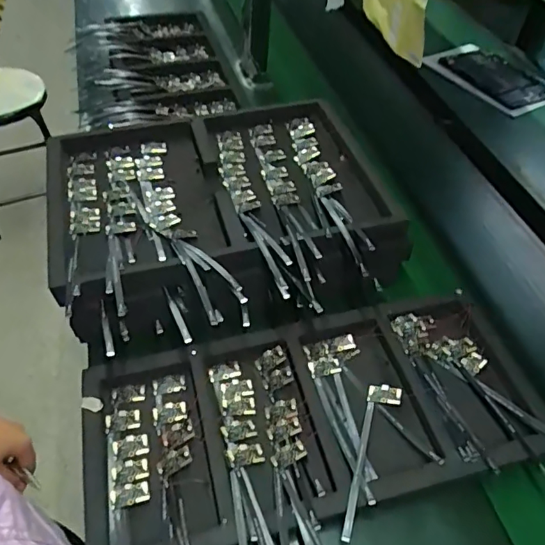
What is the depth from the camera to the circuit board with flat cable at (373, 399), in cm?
52.9
